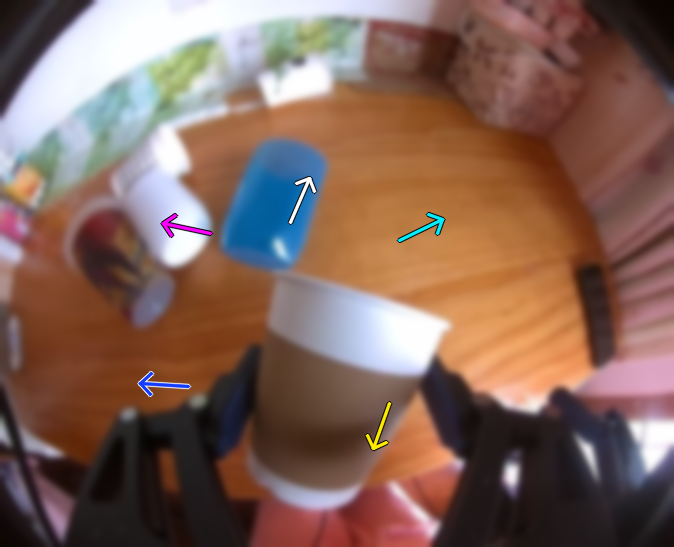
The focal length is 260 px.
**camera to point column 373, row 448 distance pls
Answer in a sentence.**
From the viewpoint of this photo, point column 373, row 448 is 7.6 centimeters away.

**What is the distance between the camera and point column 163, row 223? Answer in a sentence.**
The distance from the camera to point column 163, row 223 comes out to 17.8 centimeters.

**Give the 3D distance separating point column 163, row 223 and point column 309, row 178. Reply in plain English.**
Straight-line distance, point column 163, row 223 to point column 309, row 178: 13.0 centimeters.

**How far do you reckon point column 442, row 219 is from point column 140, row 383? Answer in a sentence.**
The vector from point column 442, row 219 to point column 140, row 383 has a length of 35.2 centimeters.

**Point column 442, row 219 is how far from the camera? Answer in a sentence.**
Seen from the camera, point column 442, row 219 lies at a depth of 24.9 centimeters.

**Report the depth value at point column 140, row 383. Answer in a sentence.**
Point column 140, row 383 has a depth from the camera of 18.7 centimeters.

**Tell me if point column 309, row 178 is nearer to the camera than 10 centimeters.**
no

